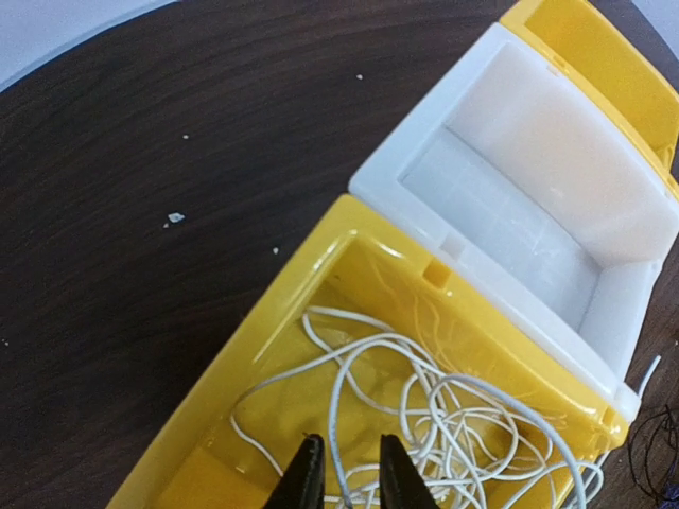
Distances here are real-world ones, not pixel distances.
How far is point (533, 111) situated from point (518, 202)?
0.205 feet

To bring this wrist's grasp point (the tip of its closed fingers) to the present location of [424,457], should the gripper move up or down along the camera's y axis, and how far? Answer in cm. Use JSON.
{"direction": "down", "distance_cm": 3.7}

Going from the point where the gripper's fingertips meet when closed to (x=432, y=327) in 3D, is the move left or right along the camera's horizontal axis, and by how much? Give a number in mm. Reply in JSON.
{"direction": "right", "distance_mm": 28}

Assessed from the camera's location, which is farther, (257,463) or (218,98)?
(218,98)

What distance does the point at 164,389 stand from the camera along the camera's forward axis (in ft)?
0.49

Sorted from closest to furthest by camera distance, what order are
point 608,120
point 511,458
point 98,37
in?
point 608,120, point 511,458, point 98,37

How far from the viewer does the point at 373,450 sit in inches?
6.20

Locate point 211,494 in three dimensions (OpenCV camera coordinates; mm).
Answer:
(-66, 110, 139)

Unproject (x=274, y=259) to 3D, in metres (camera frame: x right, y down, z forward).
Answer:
(-0.036, -0.003, 0.171)

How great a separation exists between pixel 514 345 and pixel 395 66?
0.19 meters

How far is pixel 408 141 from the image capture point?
10.7 centimetres

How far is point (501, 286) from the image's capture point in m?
0.10

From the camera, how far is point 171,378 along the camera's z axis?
15.0cm

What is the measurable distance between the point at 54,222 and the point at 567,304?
307 millimetres

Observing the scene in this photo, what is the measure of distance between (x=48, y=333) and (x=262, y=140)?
159 millimetres

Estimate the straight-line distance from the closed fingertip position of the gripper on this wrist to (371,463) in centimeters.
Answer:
7.7

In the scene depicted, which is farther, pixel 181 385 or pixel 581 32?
pixel 581 32

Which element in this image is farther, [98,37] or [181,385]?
[98,37]

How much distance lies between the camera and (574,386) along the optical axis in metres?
0.10

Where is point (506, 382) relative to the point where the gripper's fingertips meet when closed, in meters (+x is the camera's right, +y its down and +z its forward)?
(0.056, -0.010, 0.024)

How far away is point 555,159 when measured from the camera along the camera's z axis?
0.17m

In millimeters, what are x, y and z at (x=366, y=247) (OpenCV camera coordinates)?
(5, -5, 100)

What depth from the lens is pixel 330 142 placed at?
19.0 cm

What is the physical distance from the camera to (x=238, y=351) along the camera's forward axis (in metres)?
0.09

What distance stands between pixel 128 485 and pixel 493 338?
113mm

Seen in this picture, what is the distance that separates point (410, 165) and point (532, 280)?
0.13 m

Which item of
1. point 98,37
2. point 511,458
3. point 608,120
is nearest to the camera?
point 608,120
